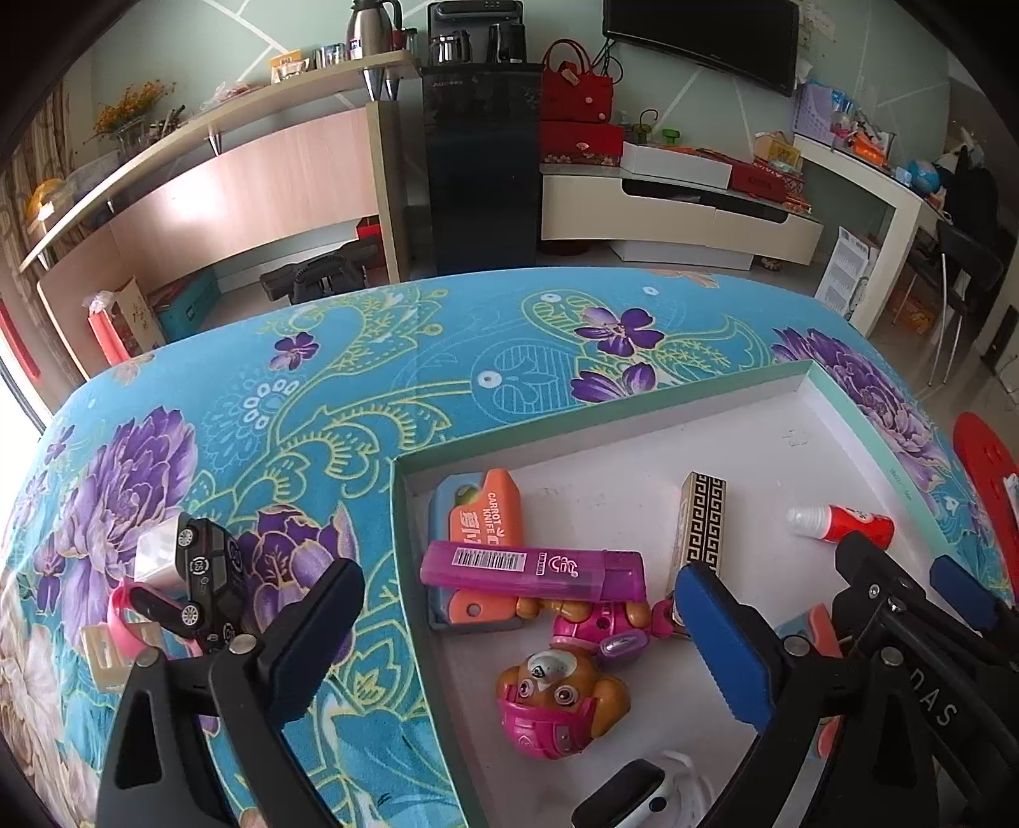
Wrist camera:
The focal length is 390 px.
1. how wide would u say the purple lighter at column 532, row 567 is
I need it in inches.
0.7
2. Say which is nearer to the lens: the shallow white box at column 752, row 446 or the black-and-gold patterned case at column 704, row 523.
black-and-gold patterned case
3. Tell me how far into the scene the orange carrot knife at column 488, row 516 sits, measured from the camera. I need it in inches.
6.4
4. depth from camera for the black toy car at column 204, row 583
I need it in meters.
0.131
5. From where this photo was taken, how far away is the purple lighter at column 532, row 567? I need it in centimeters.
13.3
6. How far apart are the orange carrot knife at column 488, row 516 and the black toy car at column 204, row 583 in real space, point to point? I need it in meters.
0.141
